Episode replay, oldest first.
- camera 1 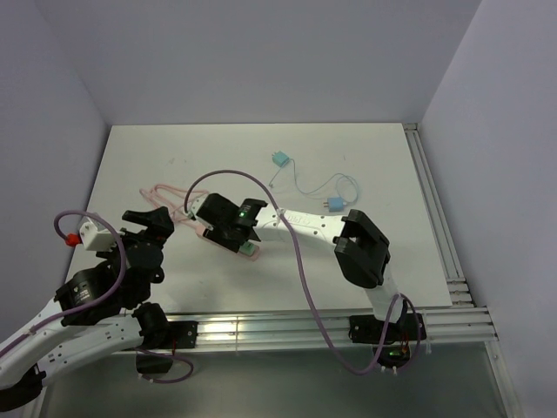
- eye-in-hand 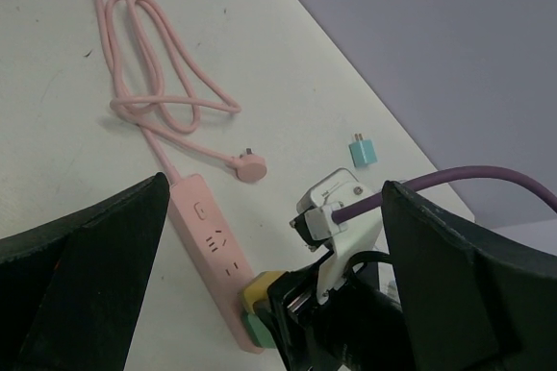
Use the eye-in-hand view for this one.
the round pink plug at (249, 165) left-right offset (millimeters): 45 to the left
